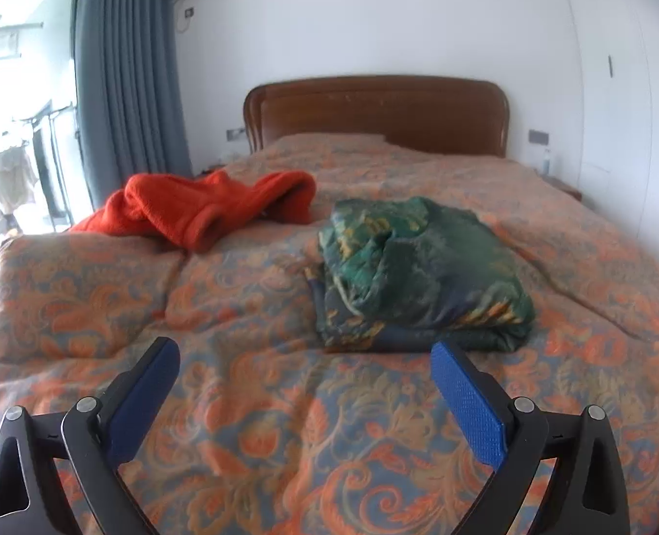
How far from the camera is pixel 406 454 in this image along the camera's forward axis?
0.221 metres

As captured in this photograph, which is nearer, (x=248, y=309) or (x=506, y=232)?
(x=248, y=309)

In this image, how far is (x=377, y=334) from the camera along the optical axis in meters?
0.345

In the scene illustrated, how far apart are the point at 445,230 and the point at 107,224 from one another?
2.353 ft

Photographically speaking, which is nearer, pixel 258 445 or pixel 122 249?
pixel 258 445

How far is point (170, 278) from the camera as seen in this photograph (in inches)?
20.39

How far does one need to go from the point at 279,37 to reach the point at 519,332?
2.183 m

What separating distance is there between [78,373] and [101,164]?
177.8 cm

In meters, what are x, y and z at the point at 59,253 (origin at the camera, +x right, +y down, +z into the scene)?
(-0.473, -0.020, 0.372)

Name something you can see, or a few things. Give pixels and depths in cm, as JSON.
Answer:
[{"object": "crumpled red garment", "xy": [208, 205], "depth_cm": 62.6}]

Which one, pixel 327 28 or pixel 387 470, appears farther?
pixel 327 28

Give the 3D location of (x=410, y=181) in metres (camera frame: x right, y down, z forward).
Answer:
(0.315, -0.324, 1.092)

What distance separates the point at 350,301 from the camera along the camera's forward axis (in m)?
0.345

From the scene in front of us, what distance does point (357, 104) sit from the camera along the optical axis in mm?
1683

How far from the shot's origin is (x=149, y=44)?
4.652 ft

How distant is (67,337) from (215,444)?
0.885ft

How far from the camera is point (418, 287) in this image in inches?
11.95

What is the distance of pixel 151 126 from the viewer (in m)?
1.723
